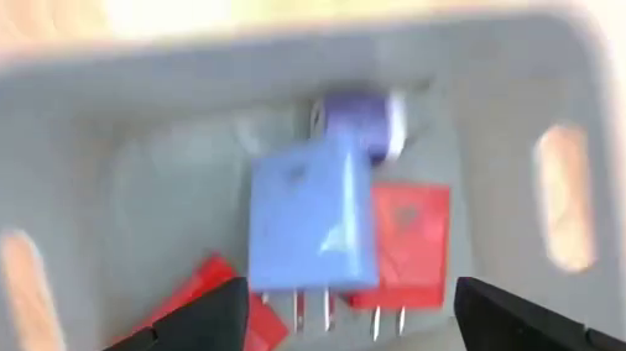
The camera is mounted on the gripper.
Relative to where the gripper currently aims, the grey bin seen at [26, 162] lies 10.2 cm to the left and 3.0 cm up.
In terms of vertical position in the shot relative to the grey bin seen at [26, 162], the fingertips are further down.
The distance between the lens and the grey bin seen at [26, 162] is 12.7 cm.
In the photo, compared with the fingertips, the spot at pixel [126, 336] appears lower.
